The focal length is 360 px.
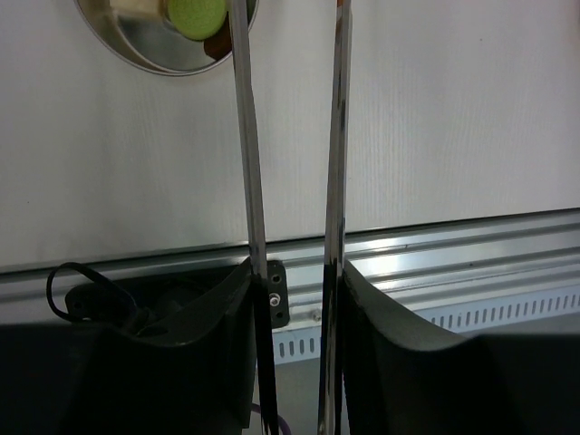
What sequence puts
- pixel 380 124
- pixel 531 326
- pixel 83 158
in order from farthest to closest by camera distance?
1. pixel 531 326
2. pixel 380 124
3. pixel 83 158

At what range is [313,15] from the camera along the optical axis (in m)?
0.295

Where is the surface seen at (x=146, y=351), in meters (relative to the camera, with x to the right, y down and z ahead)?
(-0.018, 0.016, 0.043)

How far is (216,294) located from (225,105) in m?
0.236

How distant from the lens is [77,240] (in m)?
0.310

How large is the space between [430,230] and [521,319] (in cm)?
18.1

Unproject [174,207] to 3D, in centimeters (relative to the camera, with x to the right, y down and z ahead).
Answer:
(-10.8, -0.9, 31.8)

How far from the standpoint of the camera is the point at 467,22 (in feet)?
1.047

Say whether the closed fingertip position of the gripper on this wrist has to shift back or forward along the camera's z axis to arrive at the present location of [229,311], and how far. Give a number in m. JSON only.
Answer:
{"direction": "back", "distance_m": 0.060}

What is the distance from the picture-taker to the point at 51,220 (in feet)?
0.989

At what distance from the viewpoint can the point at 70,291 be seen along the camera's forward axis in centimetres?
31.6

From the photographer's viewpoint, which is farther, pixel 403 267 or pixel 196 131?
pixel 403 267

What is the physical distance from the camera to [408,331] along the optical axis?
72mm

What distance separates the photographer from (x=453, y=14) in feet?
1.034

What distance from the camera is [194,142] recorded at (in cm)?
30.6

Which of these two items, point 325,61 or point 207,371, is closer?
point 207,371

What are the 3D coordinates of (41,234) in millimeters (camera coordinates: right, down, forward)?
(-219, 14, 303)

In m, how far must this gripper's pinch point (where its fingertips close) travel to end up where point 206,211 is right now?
0.194

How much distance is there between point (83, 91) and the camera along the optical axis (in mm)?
279

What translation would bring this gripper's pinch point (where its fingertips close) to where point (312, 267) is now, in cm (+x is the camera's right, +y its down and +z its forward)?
(1.7, 3.1, 20.8)

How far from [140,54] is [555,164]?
42.1 cm

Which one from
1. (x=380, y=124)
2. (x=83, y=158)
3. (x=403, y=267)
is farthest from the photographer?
(x=403, y=267)

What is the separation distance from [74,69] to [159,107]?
0.068 meters

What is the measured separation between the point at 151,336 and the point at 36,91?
11.68 inches

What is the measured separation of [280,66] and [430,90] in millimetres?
142

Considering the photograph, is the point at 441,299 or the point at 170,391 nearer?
the point at 170,391

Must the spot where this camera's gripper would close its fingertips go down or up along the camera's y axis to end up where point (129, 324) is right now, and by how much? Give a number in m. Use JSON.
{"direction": "down", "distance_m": 0.047}
